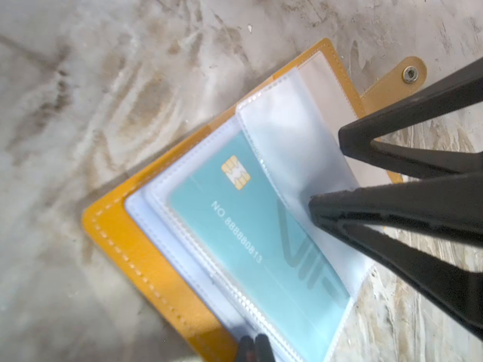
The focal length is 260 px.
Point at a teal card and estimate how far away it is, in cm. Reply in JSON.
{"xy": [225, 201], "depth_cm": 9.7}
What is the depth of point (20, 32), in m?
0.082
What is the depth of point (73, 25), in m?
0.090
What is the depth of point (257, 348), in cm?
8.6
